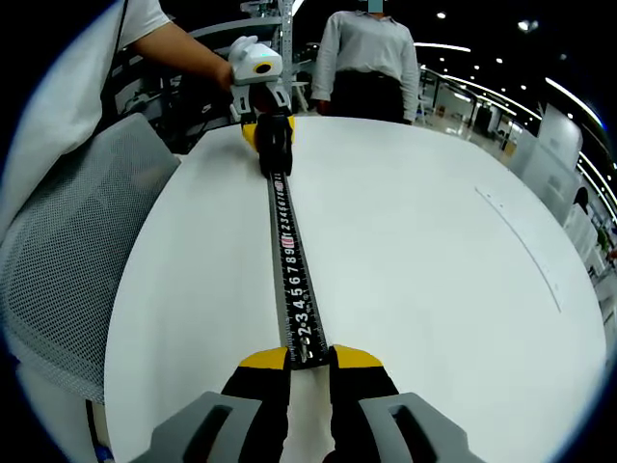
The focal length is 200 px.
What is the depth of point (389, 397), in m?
0.05
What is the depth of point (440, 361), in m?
0.11
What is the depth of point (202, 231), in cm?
20.4
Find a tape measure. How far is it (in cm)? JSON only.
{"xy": [307, 344], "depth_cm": 11.1}
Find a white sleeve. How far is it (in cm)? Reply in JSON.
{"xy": [324, 76], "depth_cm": 72.5}
